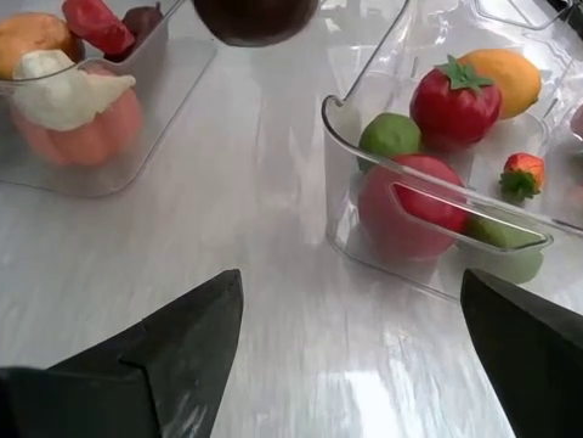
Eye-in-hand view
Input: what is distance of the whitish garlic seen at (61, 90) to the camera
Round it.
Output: About 22 centimeters
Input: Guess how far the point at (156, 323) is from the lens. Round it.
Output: About 8 centimeters
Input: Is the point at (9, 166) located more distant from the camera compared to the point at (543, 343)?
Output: Yes
